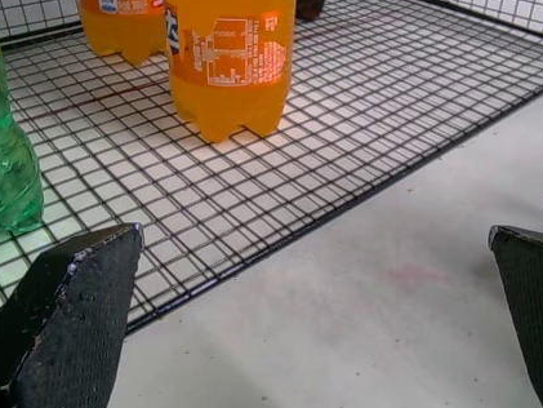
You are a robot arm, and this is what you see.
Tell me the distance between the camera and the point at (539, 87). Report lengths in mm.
around 321mm
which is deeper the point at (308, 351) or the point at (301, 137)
the point at (301, 137)
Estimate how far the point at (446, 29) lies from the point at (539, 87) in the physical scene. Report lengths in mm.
around 107mm
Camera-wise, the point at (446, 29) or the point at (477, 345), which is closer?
the point at (477, 345)
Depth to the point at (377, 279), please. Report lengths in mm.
around 186mm
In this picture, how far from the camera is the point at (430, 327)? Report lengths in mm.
around 170mm
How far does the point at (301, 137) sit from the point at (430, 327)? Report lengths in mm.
around 127mm
